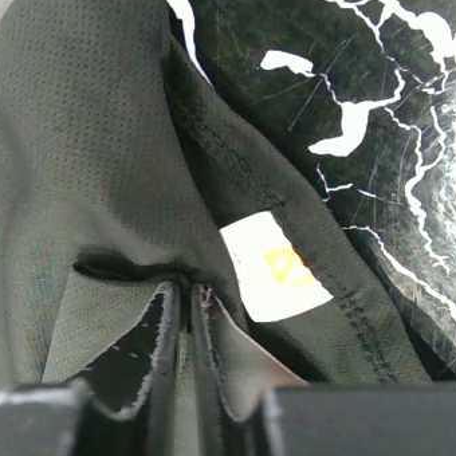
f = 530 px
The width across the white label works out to 18mm.
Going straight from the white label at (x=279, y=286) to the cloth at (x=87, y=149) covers 60mm.
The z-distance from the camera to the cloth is 124mm.
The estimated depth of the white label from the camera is 139mm.
